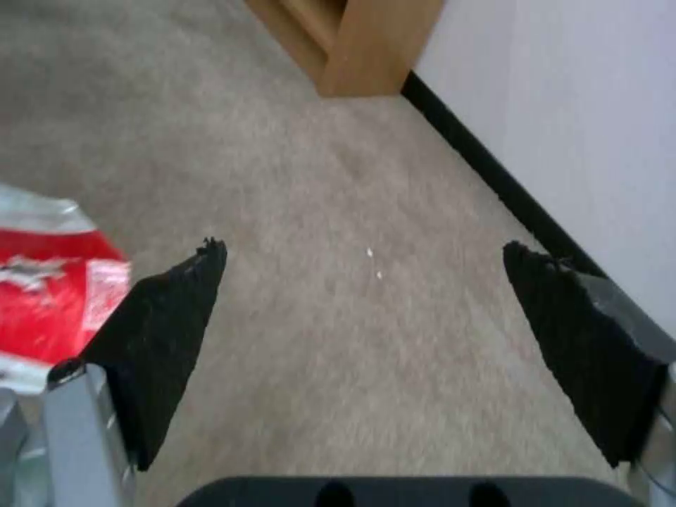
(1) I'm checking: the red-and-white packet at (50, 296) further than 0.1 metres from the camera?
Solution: yes
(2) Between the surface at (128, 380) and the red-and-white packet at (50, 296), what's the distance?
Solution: Around 0.206 metres, point to point.
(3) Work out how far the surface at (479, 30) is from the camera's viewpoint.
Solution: 0.729 metres, roughly.
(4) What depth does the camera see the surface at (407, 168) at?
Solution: That's 0.639 metres.
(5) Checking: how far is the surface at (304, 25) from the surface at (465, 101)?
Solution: Close to 0.393 metres.
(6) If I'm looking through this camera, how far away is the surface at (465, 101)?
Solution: 0.787 metres from the camera.
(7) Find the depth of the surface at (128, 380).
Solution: 0.073 metres.
